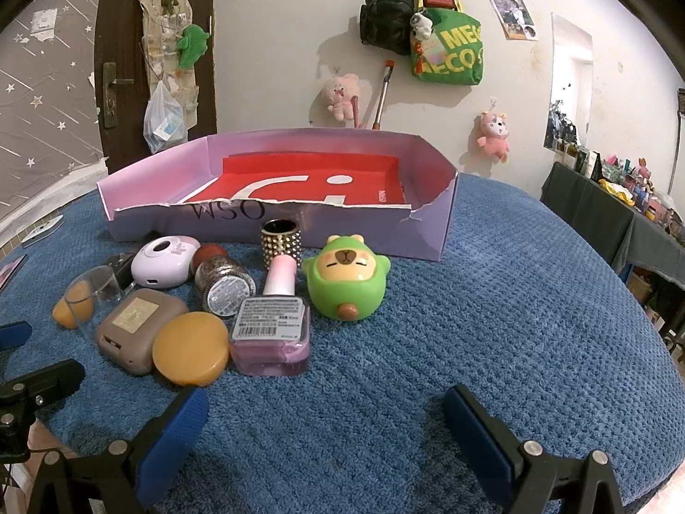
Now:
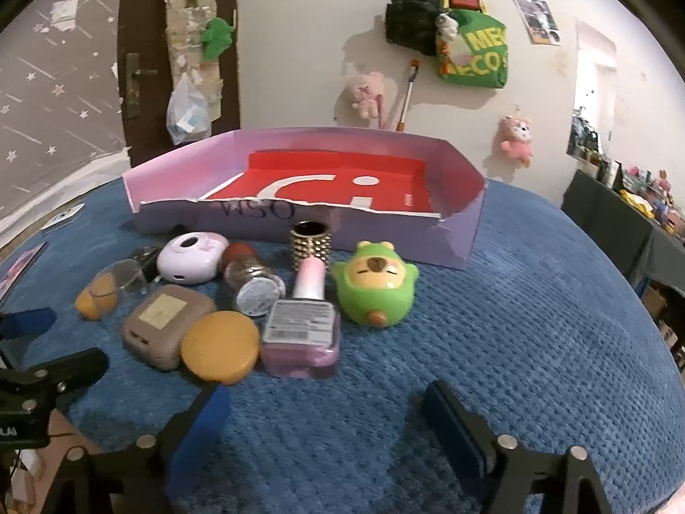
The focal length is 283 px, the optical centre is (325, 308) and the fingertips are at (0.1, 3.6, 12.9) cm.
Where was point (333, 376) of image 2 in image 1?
[306, 372]
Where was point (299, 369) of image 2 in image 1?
[271, 366]
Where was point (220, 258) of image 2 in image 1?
[191, 260]
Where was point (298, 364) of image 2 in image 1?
[269, 361]
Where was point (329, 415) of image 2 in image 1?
[302, 412]
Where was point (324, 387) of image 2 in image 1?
[297, 384]
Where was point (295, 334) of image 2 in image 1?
[263, 331]
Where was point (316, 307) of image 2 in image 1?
[285, 303]
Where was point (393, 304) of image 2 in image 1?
[364, 296]
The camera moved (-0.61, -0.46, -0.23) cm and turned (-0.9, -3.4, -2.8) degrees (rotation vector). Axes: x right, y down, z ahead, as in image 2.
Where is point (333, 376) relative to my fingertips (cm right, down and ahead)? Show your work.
In image 1: (306, 372)
Lens distortion: small
With the camera's turn undone = (306, 372) rotated by (0.9, 3.4, 2.8) degrees = (320, 367)
Parallax in x = 320 − 333 = -13 px
Pixels from centre = 320 − 325 = -5 px
Depth = (focal length × move right − pixels from centre × move ahead) ÷ parallax = (283 × (-0.61) − (-5) × (-0.23)) ÷ (-13) = (-172.63 − 1.15) ÷ (-13) = -173.78 ÷ (-13) = 13.4 cm
Right of the camera = (x − centre x) × depth ÷ focal length = (333 − 325) × 13.4 ÷ 283 = 0.4 cm
Down from the camera = (y − centre y) × depth ÷ focal length = (376 − 308) × 13.4 ÷ 283 = 3.2 cm
Offset = (right, down, depth) − fingertips = (0.4, 3.2, 13.4) − (0.1, 3.6, 12.9) = (0.3, -0.4, 0.5) cm
Between the fingers? maybe
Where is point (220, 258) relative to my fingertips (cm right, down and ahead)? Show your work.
In image 1: (191, 260)
Lens distortion: small
With the camera's turn undone = (191, 260) rotated by (0.9, 3.4, 2.8) degrees = (213, 251)
Parallax in x = 213 − 220 = -7 px, too small to triangulate
Depth by eye ≈ 17.5 cm
Right of the camera ≈ -6.9 cm
Down from the camera ≈ -3.3 cm
Offset = (right, down, depth) − fingertips = (-6.9, -3.3, 17.5) − (0.1, 3.6, 12.9) = (-7.0, -6.9, 4.6) cm
Between the fingers? no
